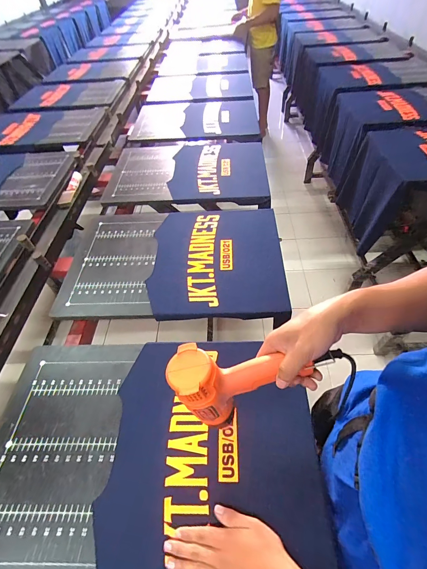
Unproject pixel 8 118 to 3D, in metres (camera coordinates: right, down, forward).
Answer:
(-1.181, -0.953, 1.679)

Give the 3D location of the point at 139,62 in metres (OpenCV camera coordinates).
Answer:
(-0.567, -1.707, 2.227)

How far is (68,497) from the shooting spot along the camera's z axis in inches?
18.41

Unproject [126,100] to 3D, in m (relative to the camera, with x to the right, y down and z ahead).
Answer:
(-0.536, -1.138, 1.787)

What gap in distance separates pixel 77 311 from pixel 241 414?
47.5 cm

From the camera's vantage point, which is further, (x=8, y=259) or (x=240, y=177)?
(x=240, y=177)

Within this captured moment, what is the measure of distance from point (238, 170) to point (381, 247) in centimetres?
136.6

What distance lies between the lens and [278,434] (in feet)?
1.726

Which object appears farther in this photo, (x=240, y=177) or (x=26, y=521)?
(x=240, y=177)

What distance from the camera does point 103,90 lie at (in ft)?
6.301

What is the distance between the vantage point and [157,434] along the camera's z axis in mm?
518

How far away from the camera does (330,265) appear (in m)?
1.996

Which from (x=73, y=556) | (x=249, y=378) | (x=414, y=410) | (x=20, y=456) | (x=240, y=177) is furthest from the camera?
(x=240, y=177)

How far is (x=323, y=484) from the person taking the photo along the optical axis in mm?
476

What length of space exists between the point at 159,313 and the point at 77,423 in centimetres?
28.2

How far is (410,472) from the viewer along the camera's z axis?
0.288 metres

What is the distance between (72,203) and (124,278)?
0.432 m

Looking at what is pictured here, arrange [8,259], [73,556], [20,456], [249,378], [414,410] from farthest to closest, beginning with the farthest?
[8,259] → [20,456] → [73,556] → [249,378] → [414,410]

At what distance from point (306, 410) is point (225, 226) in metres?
0.580

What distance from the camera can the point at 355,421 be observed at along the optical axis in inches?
16.67

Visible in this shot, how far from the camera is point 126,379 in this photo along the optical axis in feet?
1.886

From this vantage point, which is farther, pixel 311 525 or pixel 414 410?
pixel 311 525

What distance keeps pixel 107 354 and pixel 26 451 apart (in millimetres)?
218
